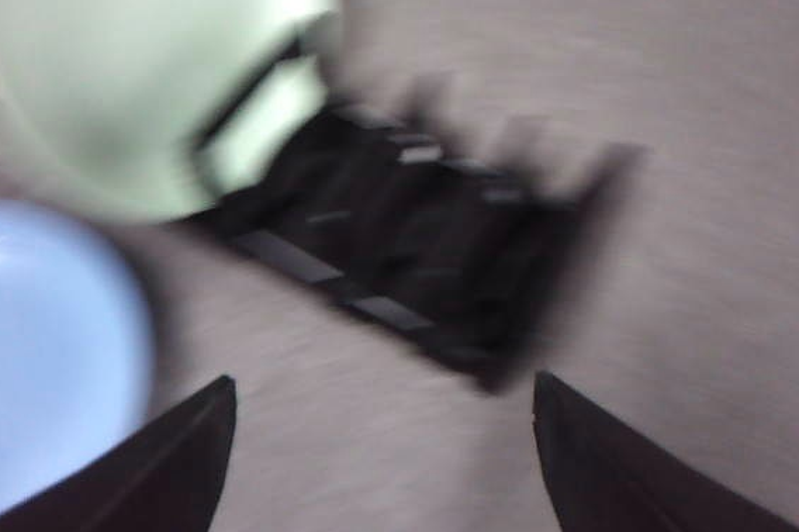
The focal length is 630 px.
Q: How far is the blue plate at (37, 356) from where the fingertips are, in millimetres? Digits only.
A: 259
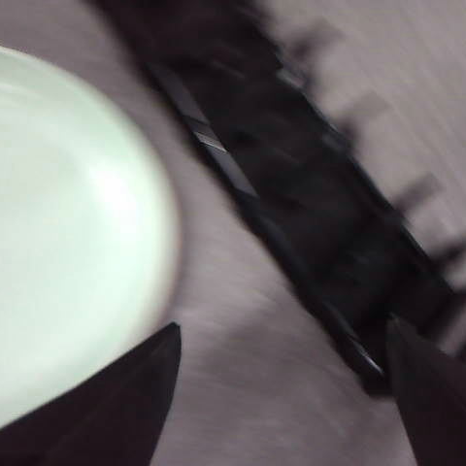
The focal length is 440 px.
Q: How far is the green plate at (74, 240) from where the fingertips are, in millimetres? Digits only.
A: 186
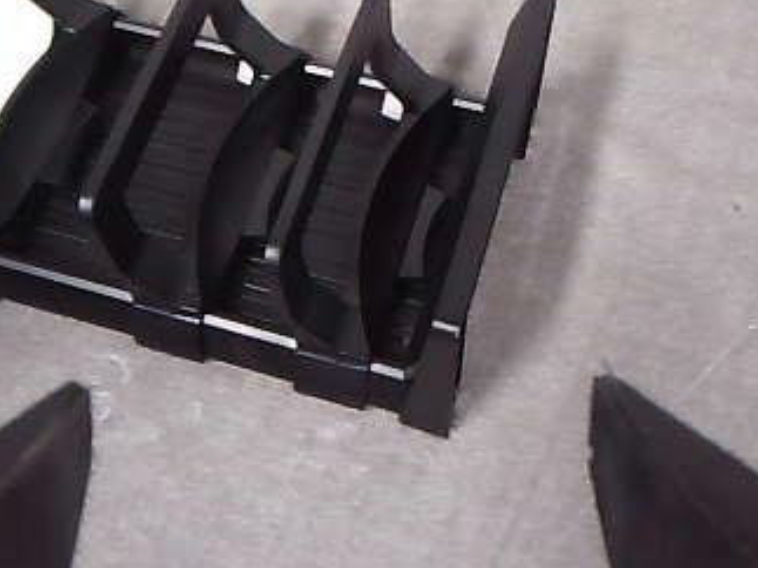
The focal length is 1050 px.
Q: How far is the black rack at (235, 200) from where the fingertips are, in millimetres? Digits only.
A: 236
